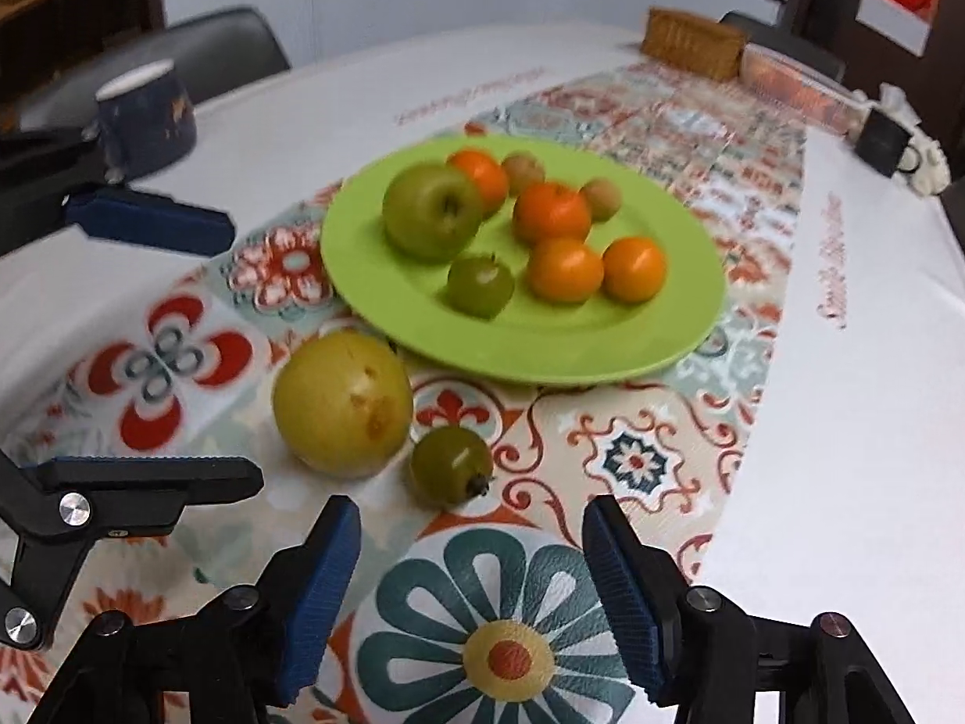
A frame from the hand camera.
Operator: For a loop over y counting down from height-1 in top-left-origin pixel coordinates, which is reached first, the green apple @ <431, 210> or the patterned runner @ <512, 658>?
Robot: The patterned runner.
Operator: Does the green apple @ <431, 210> fall short of being as far from the camera as the patterned runner @ <512, 658>?
Robot: No.
Operator: If a flash went off at the camera, which object would its light reach first, the patterned runner @ <512, 658> or the green apple @ <431, 210>?
Robot: The patterned runner.
